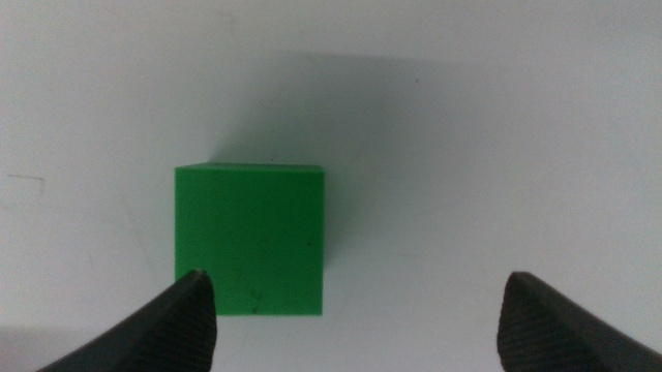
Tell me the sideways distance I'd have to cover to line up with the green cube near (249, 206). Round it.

left 3 cm

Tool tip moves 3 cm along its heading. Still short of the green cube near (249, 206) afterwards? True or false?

true

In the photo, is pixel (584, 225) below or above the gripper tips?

above

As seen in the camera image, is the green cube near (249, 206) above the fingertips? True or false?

true

